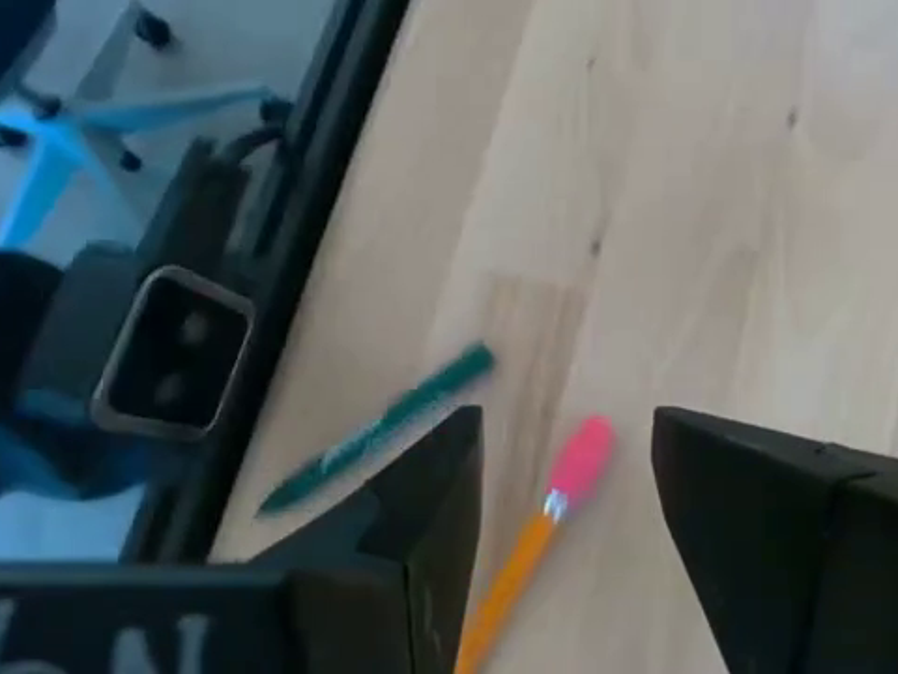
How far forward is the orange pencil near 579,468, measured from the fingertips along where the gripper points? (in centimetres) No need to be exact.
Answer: Roughly 6 cm.
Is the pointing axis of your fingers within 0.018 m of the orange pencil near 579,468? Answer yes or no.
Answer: no
